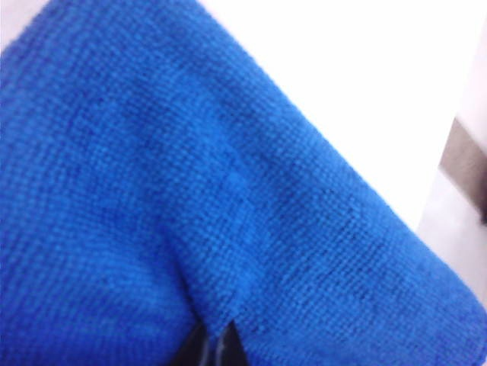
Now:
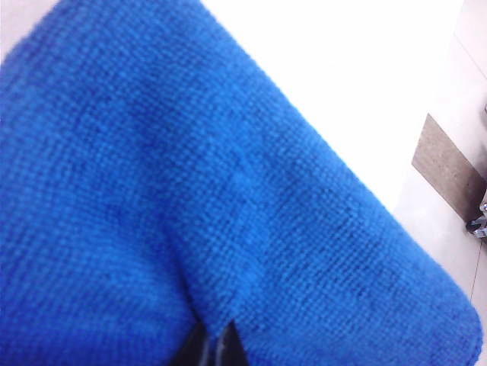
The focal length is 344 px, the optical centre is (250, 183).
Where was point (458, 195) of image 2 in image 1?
[473, 187]
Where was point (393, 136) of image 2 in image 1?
[432, 110]
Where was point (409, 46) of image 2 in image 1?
[445, 27]
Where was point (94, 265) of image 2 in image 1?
moved
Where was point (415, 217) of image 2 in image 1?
[430, 210]
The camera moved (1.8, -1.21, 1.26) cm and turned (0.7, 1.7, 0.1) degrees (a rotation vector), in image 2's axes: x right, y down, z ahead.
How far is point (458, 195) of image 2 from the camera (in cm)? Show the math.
Match in image 1: (473, 187)
Lens distortion: small
Corrected for the turn = (473, 187) rotated by (-0.7, -1.7, -0.1) degrees = (459, 191)
Parallax in y = 191 − 195 = -4 px, too small to triangulate
Depth ≈ 171.7 cm
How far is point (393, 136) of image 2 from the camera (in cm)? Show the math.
Match in image 1: (432, 110)
Lens distortion: small
Corrected for the turn = (432, 110) rotated by (-0.7, -1.7, -0.1) degrees = (419, 115)
Parallax in x = 419 − 393 = 26 px
Pixels from centre = 419 − 250 = 169 px
Depth = (focal length × move right − pixels from centre × move ahead) / parallax = (344 × 1.8 − 169 × 1.26) / 26 = (619.2 − 212.94) / 26 = 406.26 / 26 = 15.6 cm
